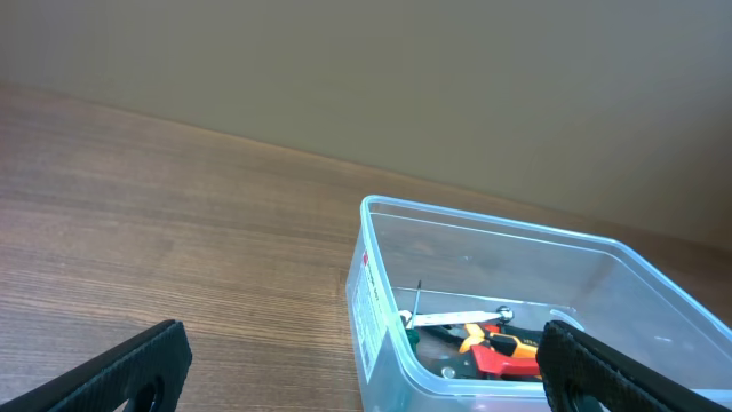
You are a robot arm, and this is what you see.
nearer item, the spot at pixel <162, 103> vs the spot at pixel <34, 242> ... the spot at pixel <34, 242>
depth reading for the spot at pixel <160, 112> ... 567 millimetres
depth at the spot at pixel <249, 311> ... 305 millimetres
